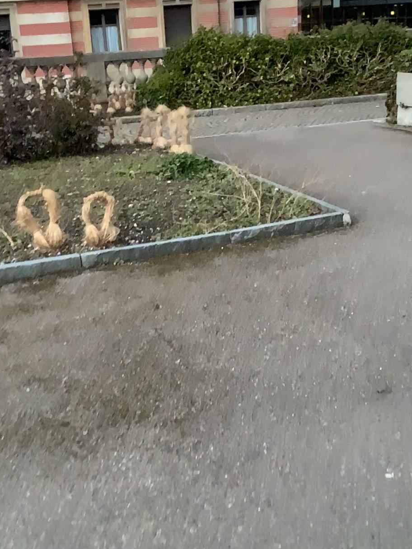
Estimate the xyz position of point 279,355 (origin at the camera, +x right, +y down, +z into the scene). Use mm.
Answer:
(317, 344, 3120)

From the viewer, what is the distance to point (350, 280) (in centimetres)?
384

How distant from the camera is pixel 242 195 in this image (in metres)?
4.70

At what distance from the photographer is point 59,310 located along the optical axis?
12.2 ft

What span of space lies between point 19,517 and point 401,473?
47.2 inches

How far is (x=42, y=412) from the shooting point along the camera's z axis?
2790 mm

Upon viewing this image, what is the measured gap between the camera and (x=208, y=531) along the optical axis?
7.00 ft

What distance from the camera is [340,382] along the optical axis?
2869 millimetres

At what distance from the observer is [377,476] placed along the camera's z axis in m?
2.31

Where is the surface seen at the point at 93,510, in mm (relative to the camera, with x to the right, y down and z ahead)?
(-346, 724, 2245)

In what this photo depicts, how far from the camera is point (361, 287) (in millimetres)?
3745

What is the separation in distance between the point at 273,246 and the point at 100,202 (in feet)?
3.70

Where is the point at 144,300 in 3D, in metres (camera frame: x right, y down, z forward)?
(-0.32, 0.14, 3.77)

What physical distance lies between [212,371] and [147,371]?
273 millimetres

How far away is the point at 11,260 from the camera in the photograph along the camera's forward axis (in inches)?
170
